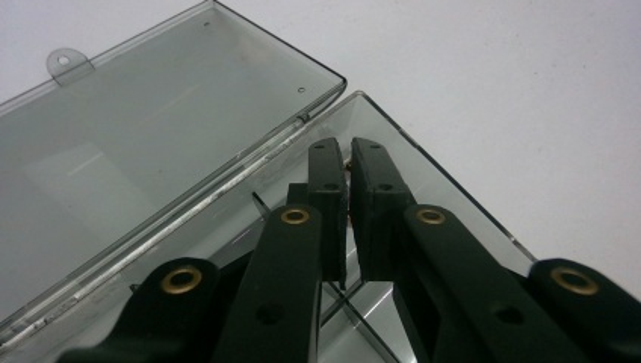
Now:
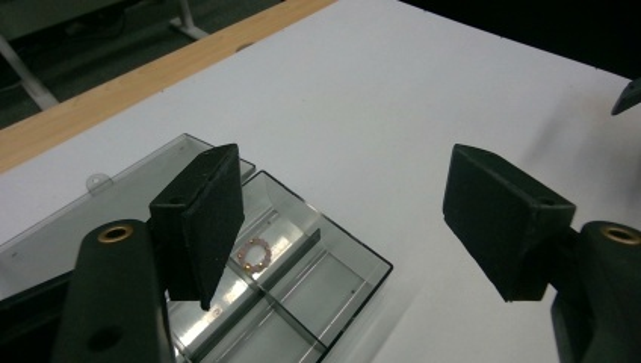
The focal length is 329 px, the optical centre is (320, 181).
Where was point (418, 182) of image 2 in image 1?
[567, 137]
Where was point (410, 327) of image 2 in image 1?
out of view
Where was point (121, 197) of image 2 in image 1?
[108, 94]
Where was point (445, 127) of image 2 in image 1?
[610, 52]
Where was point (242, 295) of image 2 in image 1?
hidden
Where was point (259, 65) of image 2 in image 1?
out of view
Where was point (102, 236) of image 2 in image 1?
on the gripper
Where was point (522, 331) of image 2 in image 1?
out of view
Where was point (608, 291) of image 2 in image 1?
on the gripper
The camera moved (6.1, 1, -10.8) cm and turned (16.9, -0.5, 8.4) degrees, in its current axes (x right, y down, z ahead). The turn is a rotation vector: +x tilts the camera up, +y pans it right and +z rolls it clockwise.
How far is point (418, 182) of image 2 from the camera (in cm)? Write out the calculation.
Same point in image 1: (567, 137)
Lens distortion: small
With the camera's turn undone = (567, 137) rotated by (-16.9, 0.5, -8.4) degrees = (567, 198)
Parallax in x = 567 − 418 = 149 px
Pixels from centre = 567 − 320 = 247 px
Depth = (focal length × move right − pixels from centre × move ahead) ÷ parallax = (329 × 6.1 − 247 × (-10.8)) ÷ 149 = (2006.9 − (-2667.6)) ÷ 149 = 4674.5 ÷ 149 = 31.4 cm
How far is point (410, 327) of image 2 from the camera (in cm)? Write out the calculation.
Same point in image 1: out of view, so can't triangulate
Depth ≈ 23.0 cm
